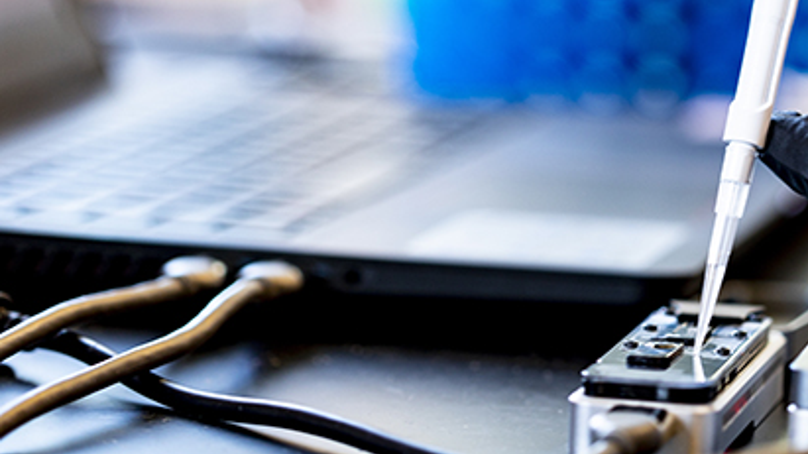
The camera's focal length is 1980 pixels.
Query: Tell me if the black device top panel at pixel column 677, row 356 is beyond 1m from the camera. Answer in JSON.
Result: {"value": false}
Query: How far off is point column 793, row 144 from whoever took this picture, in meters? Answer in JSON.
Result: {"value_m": 0.468}
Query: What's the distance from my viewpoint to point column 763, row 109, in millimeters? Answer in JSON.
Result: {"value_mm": 473}
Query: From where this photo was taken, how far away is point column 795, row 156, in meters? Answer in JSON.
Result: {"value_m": 0.466}
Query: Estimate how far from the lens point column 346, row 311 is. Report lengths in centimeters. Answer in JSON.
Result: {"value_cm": 57.4}
